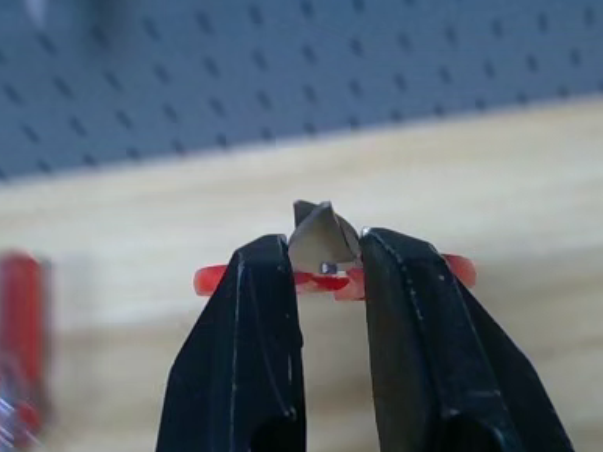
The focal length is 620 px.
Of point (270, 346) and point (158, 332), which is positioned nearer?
point (270, 346)

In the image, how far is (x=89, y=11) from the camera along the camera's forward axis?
26.5 cm

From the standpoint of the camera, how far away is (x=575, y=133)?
1.069ft

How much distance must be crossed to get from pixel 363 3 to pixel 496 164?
0.10 meters

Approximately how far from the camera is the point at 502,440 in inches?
2.56

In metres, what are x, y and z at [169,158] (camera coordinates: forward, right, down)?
(0.335, -0.073, -0.037)

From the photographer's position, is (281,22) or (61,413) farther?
(281,22)

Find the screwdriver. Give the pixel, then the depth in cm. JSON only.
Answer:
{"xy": [13, 362], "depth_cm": 23.7}

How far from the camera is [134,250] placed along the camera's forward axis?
0.29 m

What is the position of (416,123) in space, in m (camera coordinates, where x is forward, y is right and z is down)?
(0.340, 0.063, -0.056)

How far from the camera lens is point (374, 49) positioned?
0.993 feet

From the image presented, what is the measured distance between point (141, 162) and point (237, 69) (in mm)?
79

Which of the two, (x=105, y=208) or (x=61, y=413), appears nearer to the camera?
(x=61, y=413)

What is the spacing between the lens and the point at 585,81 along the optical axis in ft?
1.11

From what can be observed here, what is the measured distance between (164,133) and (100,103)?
37 millimetres

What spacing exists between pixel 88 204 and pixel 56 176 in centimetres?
3.3

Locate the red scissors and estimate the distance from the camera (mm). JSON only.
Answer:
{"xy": [326, 268], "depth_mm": 103}

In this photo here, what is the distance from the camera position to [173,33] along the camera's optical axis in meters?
0.28

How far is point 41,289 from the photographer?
0.901 feet
